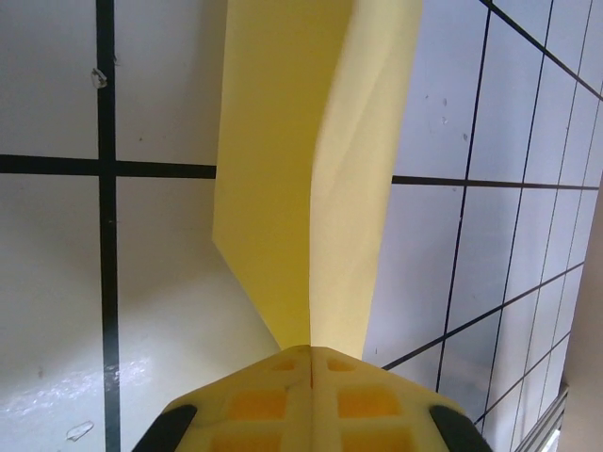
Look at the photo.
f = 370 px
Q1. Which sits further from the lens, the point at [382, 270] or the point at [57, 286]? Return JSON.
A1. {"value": "point at [382, 270]"}

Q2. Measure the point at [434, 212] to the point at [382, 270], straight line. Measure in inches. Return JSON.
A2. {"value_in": 2.0}

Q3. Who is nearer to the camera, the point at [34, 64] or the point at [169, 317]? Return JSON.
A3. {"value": "point at [34, 64]"}

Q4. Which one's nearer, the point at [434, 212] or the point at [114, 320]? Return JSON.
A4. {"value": "point at [114, 320]"}

